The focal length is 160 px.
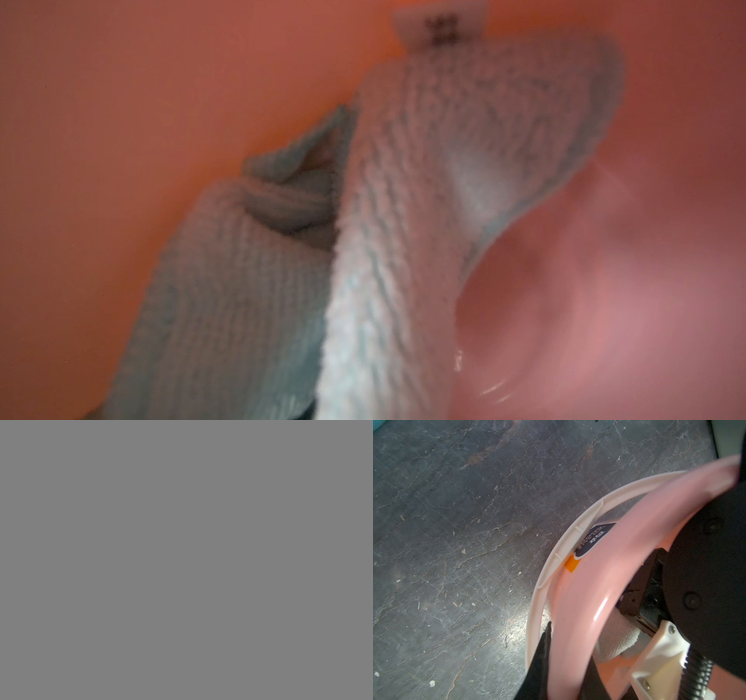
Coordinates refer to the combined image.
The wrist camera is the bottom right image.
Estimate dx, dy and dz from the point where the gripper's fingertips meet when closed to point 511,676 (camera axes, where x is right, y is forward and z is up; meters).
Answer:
(-0.074, 0.142, -0.114)

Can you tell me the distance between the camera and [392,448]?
0.178 m

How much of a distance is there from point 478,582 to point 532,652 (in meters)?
0.113

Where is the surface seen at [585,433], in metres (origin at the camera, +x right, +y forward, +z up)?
(0.041, 0.237, 0.183)

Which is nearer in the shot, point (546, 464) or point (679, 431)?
point (546, 464)

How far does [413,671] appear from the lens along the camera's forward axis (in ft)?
0.671

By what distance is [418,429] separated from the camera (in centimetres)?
18.2

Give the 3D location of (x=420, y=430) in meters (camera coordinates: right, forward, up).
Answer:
(-0.163, 0.183, 0.142)

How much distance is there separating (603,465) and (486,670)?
13.38 inches

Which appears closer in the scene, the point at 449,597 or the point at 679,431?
the point at 449,597

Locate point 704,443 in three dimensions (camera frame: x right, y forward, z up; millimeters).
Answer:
(297, 306, 221)

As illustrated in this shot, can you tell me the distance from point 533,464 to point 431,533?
0.515 ft

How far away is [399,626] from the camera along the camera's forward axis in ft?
0.643

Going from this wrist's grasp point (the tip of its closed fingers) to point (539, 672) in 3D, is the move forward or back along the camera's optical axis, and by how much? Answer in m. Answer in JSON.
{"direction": "back", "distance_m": 0.026}

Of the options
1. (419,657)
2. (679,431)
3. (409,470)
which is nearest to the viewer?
(409,470)

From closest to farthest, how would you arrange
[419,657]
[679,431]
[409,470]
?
[409,470], [419,657], [679,431]

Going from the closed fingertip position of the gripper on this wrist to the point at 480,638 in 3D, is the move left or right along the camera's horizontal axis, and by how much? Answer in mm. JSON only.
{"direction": "left", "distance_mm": 113}

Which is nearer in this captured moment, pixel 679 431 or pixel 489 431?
pixel 489 431

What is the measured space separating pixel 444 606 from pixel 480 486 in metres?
0.154

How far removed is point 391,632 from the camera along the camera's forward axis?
0.194 m

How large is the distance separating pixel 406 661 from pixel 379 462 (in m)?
0.221

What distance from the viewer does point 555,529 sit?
0.780ft

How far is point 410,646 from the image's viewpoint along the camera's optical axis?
0.201 m

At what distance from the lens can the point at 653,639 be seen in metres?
0.137

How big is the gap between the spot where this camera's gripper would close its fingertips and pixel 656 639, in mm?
92

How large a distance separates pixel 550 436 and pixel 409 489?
0.625ft

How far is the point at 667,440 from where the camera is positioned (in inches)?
11.02
